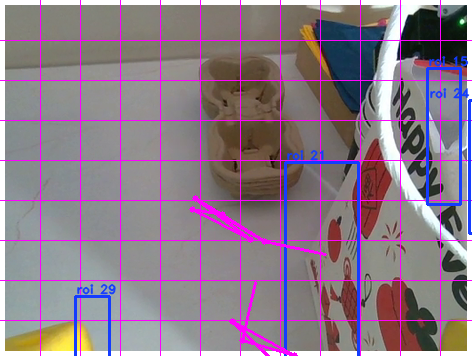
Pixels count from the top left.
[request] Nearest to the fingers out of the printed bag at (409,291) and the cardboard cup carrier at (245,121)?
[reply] printed bag
